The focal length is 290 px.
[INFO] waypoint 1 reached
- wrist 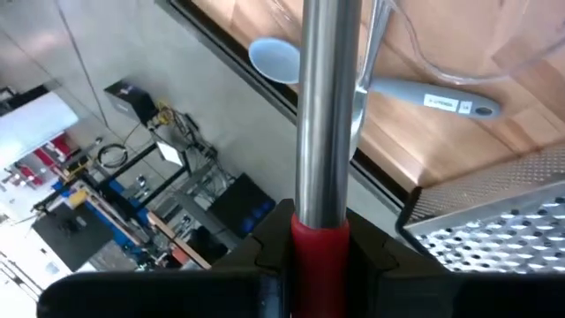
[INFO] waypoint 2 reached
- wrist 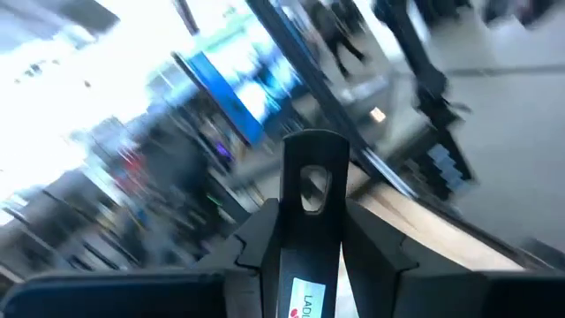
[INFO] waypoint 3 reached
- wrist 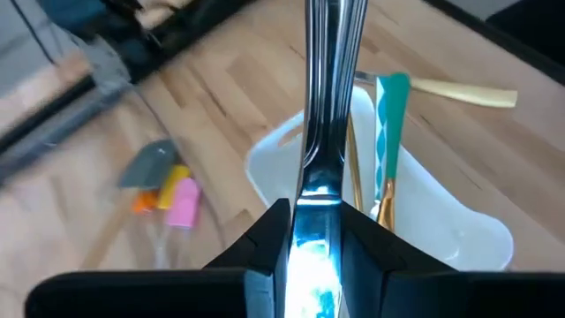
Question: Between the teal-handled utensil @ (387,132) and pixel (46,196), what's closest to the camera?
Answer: the teal-handled utensil @ (387,132)

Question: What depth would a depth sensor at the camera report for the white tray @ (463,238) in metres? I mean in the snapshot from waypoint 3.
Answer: ~0.27 m

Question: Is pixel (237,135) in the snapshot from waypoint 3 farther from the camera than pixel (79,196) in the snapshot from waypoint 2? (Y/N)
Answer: N

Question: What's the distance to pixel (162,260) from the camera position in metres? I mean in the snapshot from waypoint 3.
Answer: ~0.34 m

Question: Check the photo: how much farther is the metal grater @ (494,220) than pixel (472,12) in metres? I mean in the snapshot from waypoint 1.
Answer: ~0.04 m

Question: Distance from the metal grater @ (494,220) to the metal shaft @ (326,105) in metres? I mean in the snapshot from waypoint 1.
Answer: ~0.26 m

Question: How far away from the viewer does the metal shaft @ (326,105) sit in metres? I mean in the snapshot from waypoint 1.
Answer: ~0.07 m

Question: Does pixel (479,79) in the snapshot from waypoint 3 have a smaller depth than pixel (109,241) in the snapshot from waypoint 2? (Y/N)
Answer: Y

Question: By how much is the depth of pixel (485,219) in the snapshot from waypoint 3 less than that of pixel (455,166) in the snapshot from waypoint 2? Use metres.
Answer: 0.57 m

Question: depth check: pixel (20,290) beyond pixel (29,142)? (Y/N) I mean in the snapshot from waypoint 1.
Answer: N

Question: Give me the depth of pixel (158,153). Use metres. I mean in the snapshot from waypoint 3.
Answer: ~0.38 m

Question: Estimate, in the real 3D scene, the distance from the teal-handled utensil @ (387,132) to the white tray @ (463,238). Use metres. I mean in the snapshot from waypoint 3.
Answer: ~0.12 m

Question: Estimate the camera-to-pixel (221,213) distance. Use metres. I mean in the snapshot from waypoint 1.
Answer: ~2.56 m

